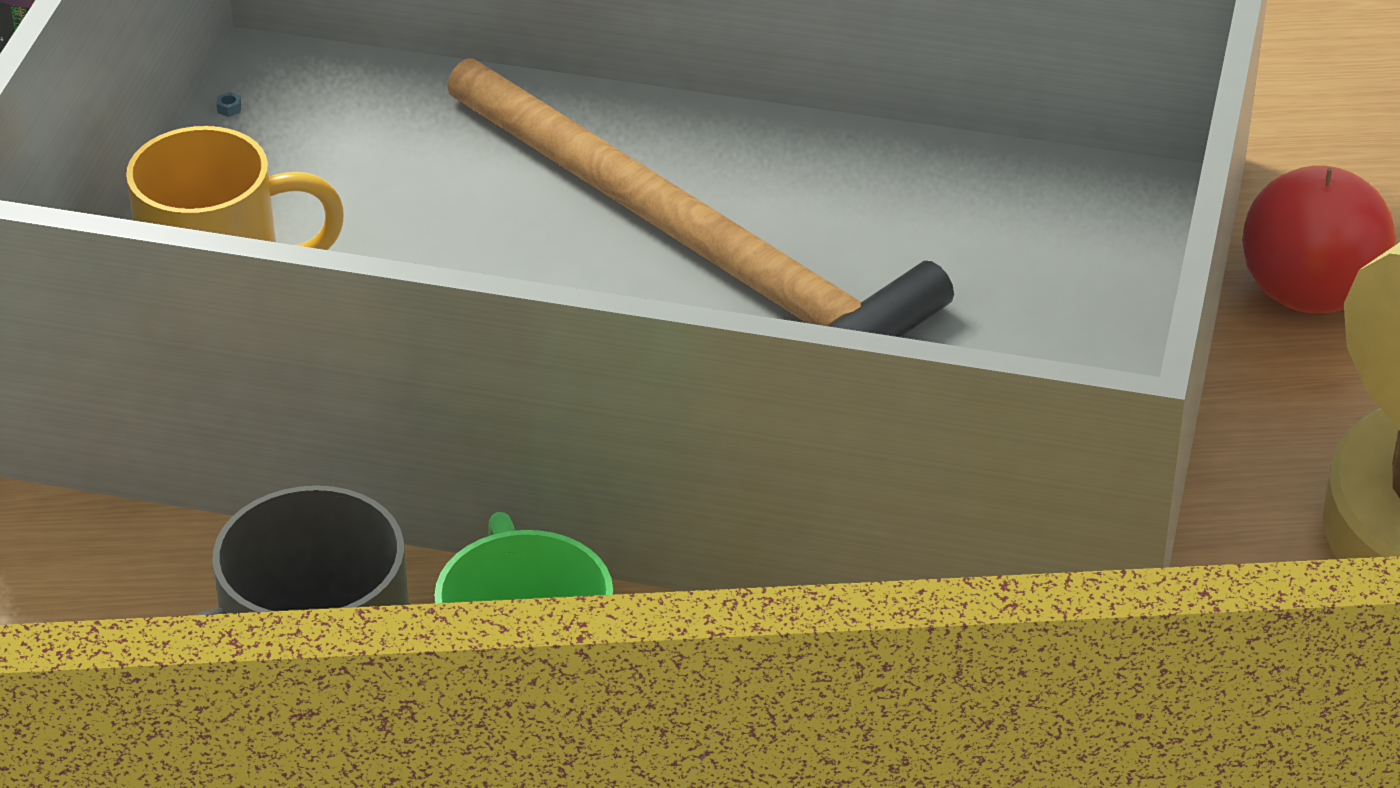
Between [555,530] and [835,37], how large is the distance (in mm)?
393

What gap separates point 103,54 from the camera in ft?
5.822

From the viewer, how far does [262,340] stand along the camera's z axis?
158.7 centimetres

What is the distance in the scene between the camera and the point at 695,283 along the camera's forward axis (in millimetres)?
1800

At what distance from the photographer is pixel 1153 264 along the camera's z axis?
5.942ft

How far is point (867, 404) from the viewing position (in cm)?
152.5

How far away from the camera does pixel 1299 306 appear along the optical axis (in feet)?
5.783

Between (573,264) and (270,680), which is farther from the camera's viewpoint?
(573,264)

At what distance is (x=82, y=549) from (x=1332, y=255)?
2.124 feet

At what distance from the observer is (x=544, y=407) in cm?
157.3

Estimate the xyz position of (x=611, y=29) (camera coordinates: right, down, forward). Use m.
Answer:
(-0.050, -0.205, 1.911)

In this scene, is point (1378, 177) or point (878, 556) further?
point (1378, 177)

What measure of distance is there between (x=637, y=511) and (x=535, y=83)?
0.407 meters

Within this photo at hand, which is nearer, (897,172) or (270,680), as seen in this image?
(270,680)

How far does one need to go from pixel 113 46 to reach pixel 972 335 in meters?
0.477

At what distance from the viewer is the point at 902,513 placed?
1.565 metres

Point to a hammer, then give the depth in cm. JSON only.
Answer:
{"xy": [697, 217], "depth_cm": 180.2}

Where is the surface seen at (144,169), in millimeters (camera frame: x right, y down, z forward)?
(-288, -116, 1758)
